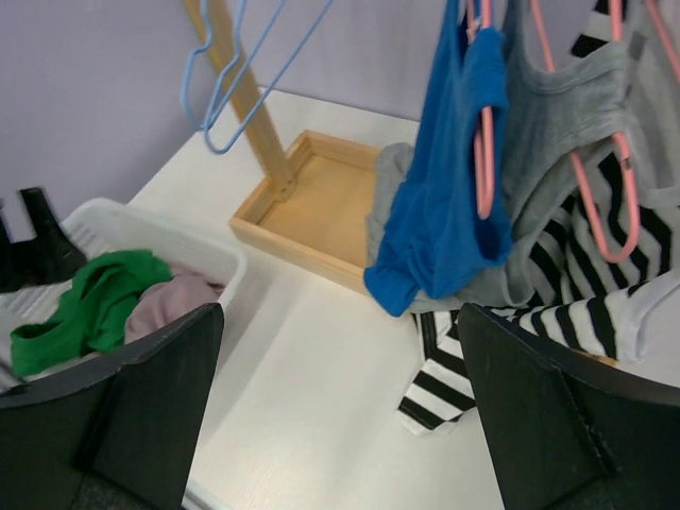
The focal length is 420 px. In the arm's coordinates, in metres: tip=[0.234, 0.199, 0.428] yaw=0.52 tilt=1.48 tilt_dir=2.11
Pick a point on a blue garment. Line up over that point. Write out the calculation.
Blue garment: pixel (430, 241)
Going straight down, the gripper lands at: (408, 474)
Error right in the picture ~ 0.057 m
Error up in the picture ~ 0.260 m
Picture right, in the arm's axes = (cos(yaw), sin(yaw)) = (cos(0.52), sin(0.52)) = (0.868, 0.497)
Picture up, in the arm's axes = (-sin(yaw), cos(yaw)) = (-0.497, 0.868)
Move = error right * picture right + error up * picture up = 0.057 * (0.868, 0.497) + 0.260 * (-0.497, 0.868) = (-0.080, 0.254) m
New position = tip + move = (0.234, 0.199) + (-0.080, 0.254) = (0.154, 0.453) m
Length of the move = sqrt((-0.080)**2 + 0.254**2) = 0.266 m
Lined up before the move (within 0.02 m)? 0.266 >= 0.02, so no
